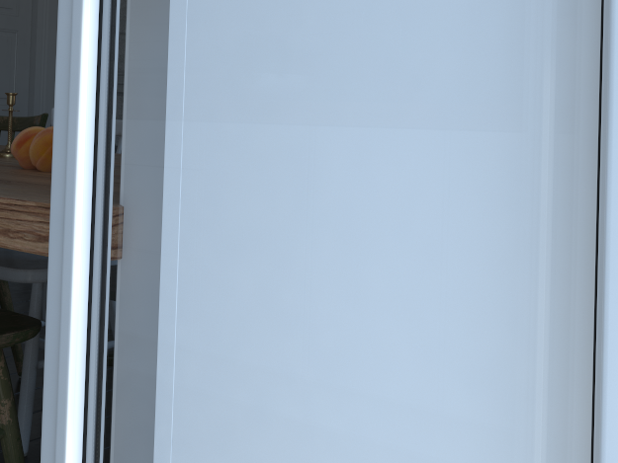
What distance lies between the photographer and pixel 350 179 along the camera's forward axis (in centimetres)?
1673

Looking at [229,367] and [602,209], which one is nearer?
[602,209]

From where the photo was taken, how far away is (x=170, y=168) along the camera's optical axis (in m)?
15.7

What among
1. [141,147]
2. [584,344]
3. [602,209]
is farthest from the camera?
[584,344]

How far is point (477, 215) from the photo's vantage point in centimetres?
1685

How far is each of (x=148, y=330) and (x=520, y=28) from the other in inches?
349

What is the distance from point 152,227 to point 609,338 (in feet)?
50.4

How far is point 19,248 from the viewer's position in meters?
1.04

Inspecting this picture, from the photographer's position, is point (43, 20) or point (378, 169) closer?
point (43, 20)

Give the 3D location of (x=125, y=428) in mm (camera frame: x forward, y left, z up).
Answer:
(14836, 3027, -3204)

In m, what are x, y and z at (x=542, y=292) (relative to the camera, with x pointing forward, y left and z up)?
(16.69, -4.33, -1.10)

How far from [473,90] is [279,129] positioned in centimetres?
382

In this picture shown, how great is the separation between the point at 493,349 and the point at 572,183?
344 cm

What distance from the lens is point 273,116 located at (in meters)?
16.4

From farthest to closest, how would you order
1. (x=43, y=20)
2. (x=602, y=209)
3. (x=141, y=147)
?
1. (x=141, y=147)
2. (x=43, y=20)
3. (x=602, y=209)

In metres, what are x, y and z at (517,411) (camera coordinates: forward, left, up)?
(16.44, -3.74, -3.18)

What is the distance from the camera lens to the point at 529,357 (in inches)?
653

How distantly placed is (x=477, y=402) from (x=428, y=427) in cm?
100

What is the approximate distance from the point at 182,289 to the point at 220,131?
2.95 m

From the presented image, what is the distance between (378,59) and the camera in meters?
16.6

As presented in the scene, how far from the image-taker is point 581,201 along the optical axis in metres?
16.6

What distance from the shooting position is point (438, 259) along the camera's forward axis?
16832mm

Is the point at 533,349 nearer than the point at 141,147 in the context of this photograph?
No
